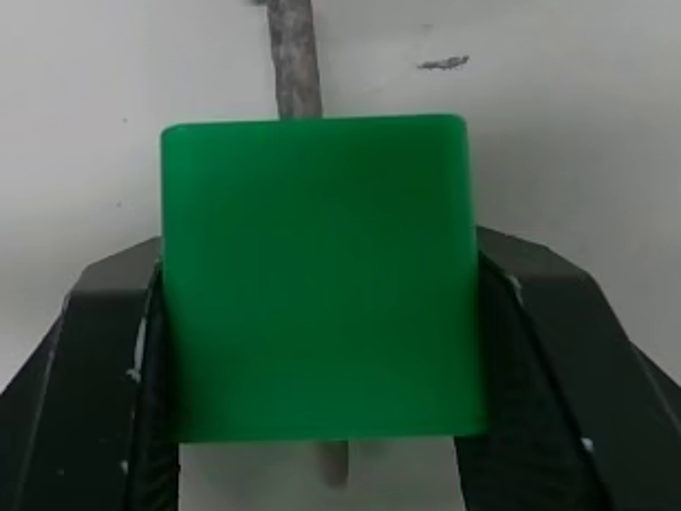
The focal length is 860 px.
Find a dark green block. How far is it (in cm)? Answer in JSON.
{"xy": [318, 234], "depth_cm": 7.8}
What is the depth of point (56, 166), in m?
0.104
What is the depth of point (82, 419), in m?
0.063
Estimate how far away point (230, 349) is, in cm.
7.7
